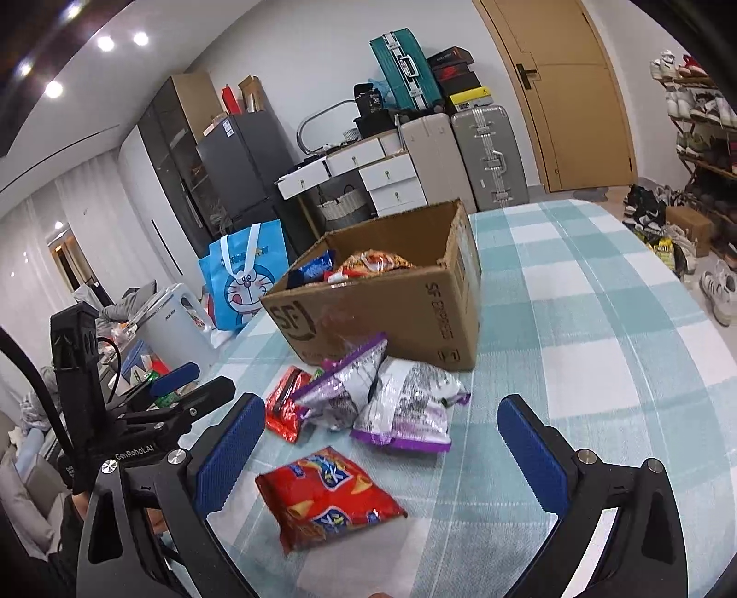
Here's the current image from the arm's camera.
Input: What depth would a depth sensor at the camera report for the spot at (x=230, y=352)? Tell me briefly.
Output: The depth is 45.7 cm.
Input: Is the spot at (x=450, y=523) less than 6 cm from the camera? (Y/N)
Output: N
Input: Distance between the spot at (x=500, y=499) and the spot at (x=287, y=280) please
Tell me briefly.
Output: Best guess: 27.0 cm.
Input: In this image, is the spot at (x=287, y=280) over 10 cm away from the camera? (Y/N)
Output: Y
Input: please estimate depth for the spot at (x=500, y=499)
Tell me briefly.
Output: The camera is 13.1 cm from the spot at (x=500, y=499).
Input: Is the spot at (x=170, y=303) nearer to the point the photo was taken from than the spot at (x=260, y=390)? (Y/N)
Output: N
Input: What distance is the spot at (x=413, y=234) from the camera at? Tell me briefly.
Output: The depth is 33.2 cm.
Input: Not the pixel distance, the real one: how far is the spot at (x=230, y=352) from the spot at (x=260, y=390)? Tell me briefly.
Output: It's about 17.7 cm.
